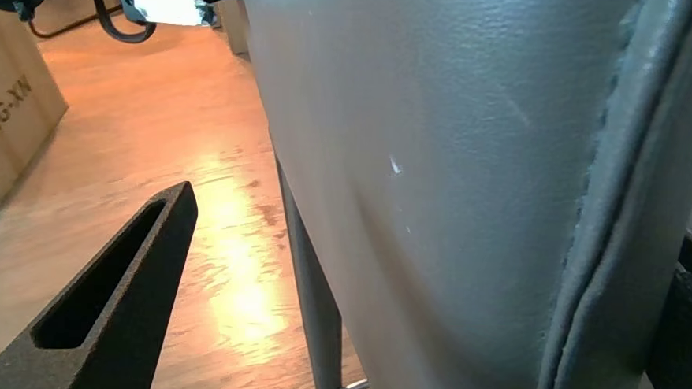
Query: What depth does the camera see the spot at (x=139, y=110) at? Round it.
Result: Roughly 159 cm
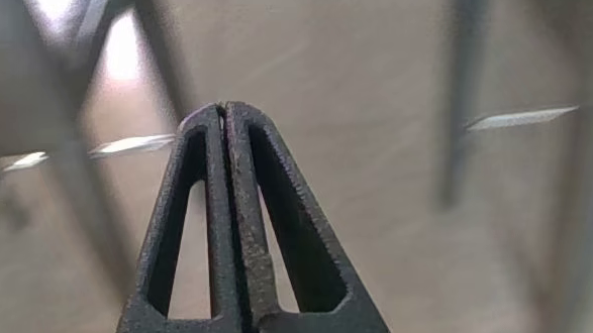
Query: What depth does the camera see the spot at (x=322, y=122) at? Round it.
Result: Roughly 133 cm
